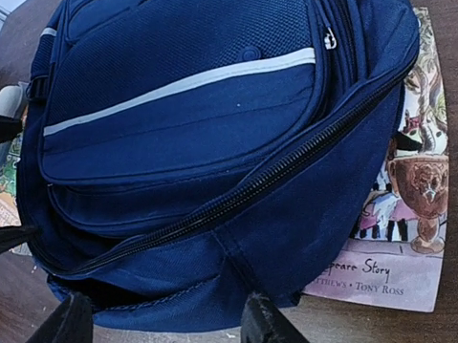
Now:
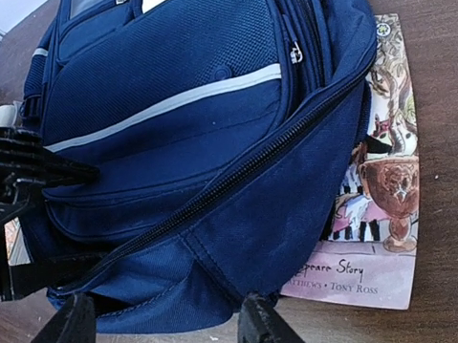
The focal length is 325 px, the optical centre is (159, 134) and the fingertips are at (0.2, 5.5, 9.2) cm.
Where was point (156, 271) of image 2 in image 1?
[180, 267]
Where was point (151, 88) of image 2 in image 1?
[169, 66]
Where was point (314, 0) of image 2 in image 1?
out of view
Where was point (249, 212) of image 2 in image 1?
[287, 208]
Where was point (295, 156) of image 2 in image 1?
[340, 151]
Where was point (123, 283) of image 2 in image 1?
[140, 276]
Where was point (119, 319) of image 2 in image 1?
[133, 315]
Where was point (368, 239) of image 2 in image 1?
[395, 238]
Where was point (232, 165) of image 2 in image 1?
[272, 158]
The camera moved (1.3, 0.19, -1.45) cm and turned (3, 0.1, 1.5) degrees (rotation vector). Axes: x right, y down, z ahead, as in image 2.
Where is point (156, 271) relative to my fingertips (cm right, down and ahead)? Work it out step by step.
In image 1: (180, 267)
Lens distortion: small
With the camera's turn undone = (180, 267) rotated by (-3, -0.1, -1.5) degrees = (184, 287)
Disparity in x = 184 - 156 = 28 px
Pixels from centre = 184 - 159 = 25 px
Depth = (focal length * move right - pixels from centre * move ahead) / disparity = (325 * 1.3 - 25 * (-1.45)) / 28 = (422.5 - (-36.25)) / 28 = 458.75 / 28 = 16.4 cm
Right of the camera: about -0.2 cm
Down from the camera: about 7.4 cm
From the fingertips = (right, down, depth) - fingertips = (-0.2, 7.4, 16.4) - (0.2, 5.5, 9.2) = (-0.4, 1.9, 7.2) cm
If I closed now, would that point be between the fingertips? no
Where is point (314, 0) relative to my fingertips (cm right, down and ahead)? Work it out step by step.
In image 1: out of view, so can't triangulate
Depth: about 18.5 cm
Right of the camera: about 10.2 cm
Down from the camera: about -8.8 cm
From the fingertips = (right, down, depth) - fingertips = (10.2, -8.8, 18.5) - (0.2, 5.5, 9.2) = (10.0, -14.3, 9.3) cm
If I closed now, would that point be between the fingertips? no
